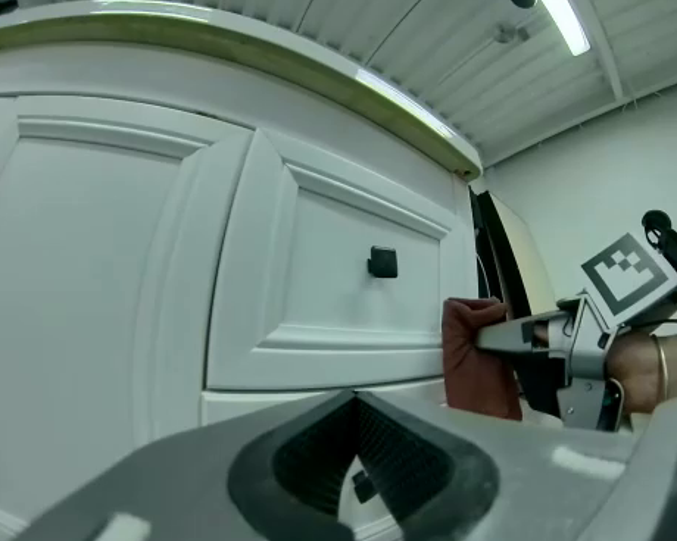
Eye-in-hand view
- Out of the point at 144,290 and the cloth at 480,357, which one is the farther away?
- the cloth at 480,357
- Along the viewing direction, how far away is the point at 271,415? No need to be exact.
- about 8 cm
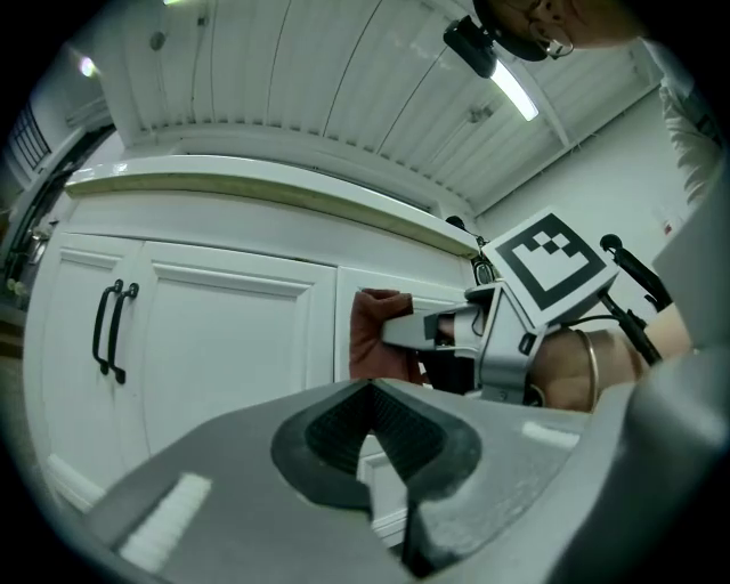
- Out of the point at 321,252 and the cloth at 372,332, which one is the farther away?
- the point at 321,252
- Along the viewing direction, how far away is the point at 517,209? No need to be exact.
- about 199 cm
